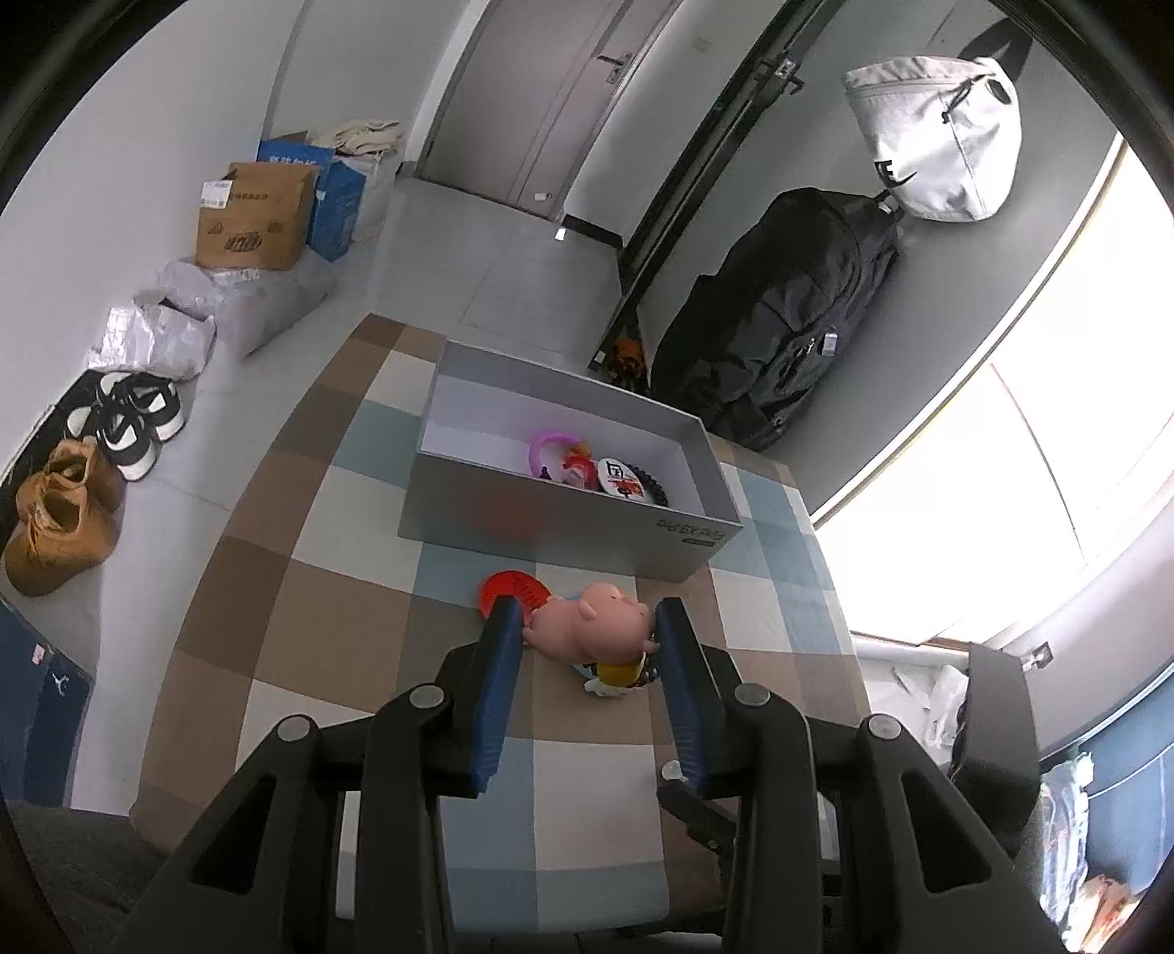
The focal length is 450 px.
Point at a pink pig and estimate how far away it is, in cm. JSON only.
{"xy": [605, 624], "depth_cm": 10.9}
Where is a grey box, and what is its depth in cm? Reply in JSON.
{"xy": [475, 494], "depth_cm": 19.8}
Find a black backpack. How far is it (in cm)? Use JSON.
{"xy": [760, 329], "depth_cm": 50.5}
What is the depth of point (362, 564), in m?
0.197
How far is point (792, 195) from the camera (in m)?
0.487
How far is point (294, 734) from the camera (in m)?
0.061
